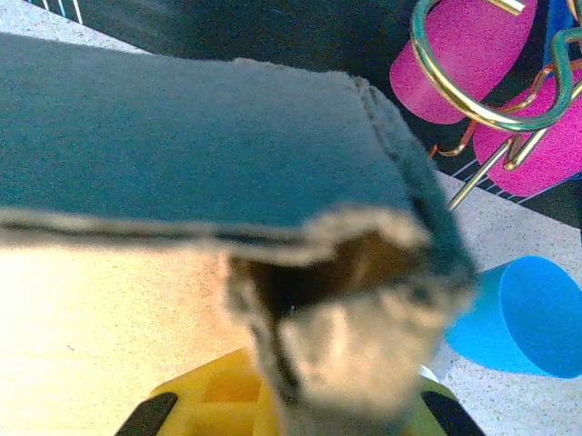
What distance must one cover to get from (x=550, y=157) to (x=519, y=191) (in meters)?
0.05

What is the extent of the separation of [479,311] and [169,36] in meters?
0.41

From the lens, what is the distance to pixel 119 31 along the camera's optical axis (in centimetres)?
40.3

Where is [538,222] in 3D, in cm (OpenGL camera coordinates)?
(35.5, -0.2, -50.7)

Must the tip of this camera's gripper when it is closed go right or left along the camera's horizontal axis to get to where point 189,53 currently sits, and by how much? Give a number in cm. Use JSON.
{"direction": "left", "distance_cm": 12.0}

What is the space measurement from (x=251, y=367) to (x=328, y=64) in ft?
1.21

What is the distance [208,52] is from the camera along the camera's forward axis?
15.78 inches

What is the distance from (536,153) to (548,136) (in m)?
0.02

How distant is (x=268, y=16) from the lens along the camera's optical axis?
34.5 cm

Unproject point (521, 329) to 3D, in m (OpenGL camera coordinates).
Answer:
(0.186, -0.087, -0.285)

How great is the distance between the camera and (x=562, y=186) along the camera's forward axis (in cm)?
45.7

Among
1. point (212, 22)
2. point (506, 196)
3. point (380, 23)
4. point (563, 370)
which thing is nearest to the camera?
point (563, 370)

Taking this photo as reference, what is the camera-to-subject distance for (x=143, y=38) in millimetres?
405

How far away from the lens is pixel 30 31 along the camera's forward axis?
384 millimetres

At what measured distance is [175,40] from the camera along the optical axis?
39.7cm

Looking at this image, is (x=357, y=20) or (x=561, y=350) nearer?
(x=561, y=350)

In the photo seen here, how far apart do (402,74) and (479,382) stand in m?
0.34

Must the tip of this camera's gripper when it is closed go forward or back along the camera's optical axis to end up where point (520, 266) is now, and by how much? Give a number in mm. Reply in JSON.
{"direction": "forward", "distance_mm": 182}

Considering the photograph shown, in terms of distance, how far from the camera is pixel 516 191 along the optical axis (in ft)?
1.01

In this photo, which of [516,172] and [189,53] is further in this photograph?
[189,53]

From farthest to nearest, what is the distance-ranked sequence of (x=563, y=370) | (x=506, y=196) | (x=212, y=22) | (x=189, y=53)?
(x=506, y=196)
(x=189, y=53)
(x=212, y=22)
(x=563, y=370)

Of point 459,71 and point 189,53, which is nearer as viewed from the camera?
point 459,71

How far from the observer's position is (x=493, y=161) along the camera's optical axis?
19.5 centimetres

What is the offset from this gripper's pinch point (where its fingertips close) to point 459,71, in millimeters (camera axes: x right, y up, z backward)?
(126, 150, -176)

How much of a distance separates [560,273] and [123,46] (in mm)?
490

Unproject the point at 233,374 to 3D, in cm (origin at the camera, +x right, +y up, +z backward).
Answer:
(-1.2, -3.1, -7.1)

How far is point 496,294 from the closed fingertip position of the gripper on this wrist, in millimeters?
211
